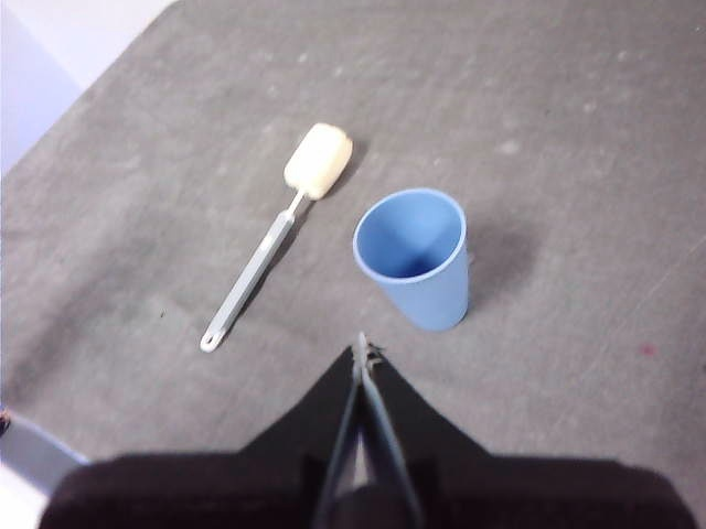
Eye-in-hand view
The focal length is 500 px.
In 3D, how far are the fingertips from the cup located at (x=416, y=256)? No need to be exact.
30 cm

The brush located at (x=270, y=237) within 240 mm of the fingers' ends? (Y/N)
N

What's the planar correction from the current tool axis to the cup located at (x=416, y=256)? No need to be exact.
right by 5 cm, down by 8 cm

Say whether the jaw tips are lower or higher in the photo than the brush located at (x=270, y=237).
lower

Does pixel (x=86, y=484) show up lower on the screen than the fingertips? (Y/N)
Y

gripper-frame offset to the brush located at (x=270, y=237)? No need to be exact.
left by 10 cm, down by 9 cm, forward by 38 cm

